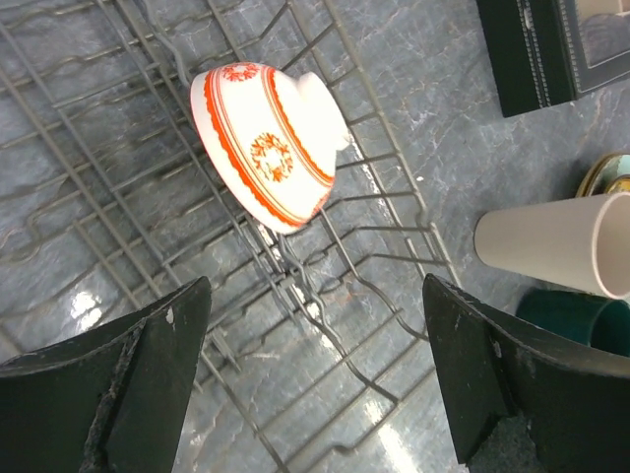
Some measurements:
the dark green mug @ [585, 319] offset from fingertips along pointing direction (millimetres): 98
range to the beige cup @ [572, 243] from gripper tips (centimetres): 25.9
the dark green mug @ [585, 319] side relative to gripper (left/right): right
